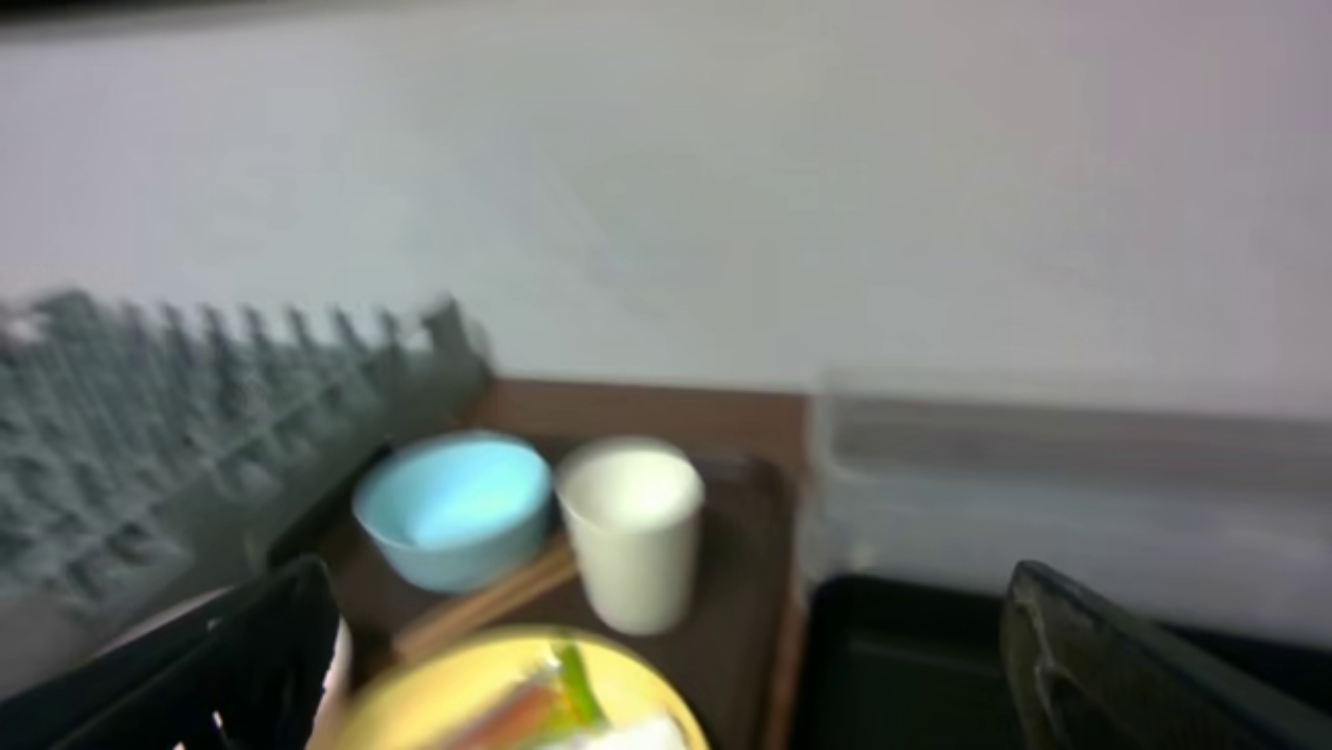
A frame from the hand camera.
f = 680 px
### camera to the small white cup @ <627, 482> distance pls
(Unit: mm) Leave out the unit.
398

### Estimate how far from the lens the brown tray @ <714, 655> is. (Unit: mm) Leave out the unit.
364

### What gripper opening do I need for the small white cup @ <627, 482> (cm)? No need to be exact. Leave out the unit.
7

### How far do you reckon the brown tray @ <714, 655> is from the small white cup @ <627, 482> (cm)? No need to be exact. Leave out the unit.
11

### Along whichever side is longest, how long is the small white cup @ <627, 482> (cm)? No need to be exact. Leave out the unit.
11

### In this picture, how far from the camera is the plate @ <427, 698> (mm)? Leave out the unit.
341

